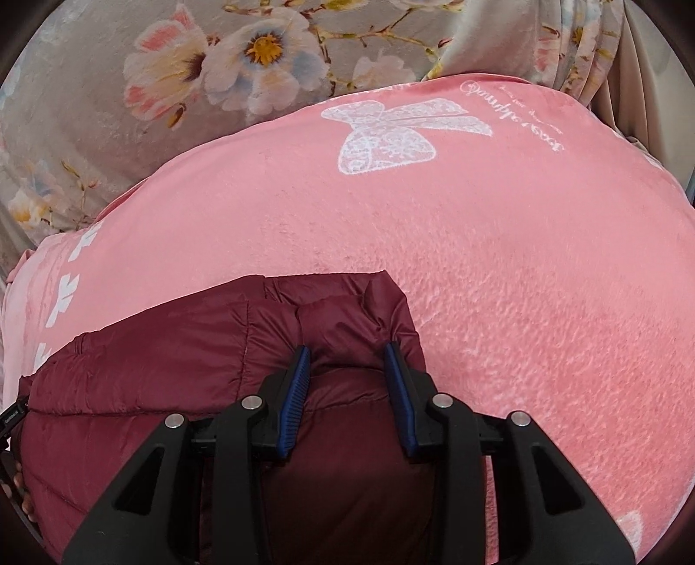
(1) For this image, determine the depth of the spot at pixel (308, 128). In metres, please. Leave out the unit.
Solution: 0.345
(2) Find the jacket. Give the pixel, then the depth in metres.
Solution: (174, 348), 0.137 metres
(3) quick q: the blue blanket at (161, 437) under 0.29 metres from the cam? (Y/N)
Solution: Blue blanket not found
